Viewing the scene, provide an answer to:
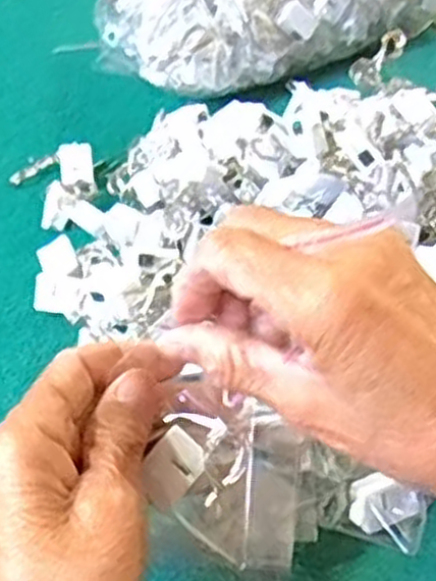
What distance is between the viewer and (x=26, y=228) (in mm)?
499

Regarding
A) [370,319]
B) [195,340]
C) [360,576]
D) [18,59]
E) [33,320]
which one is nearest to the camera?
[370,319]

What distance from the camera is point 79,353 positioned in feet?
0.95

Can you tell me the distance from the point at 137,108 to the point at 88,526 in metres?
0.39

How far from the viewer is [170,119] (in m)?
0.51

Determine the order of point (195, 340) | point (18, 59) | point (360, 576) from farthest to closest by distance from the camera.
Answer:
1. point (18, 59)
2. point (360, 576)
3. point (195, 340)

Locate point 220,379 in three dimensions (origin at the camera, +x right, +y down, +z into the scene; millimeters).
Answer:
(1, 31, 278)

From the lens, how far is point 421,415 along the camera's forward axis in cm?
24.8

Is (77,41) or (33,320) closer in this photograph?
(33,320)

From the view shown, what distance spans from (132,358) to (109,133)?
30.4 centimetres

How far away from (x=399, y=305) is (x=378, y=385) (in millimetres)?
26

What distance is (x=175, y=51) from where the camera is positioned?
52.6 centimetres

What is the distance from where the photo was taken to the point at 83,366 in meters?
0.29

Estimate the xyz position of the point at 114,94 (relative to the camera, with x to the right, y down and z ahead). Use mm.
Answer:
(-77, -146, 601)

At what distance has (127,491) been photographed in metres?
0.26

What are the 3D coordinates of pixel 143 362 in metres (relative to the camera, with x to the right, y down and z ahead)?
(-0.028, 0.027, 0.301)

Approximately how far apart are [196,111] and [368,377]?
0.31 meters

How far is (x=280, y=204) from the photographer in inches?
17.52

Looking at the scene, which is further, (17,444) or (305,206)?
(305,206)

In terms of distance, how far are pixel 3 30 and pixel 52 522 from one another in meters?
0.54

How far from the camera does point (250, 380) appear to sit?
0.27m

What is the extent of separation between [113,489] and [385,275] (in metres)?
0.11
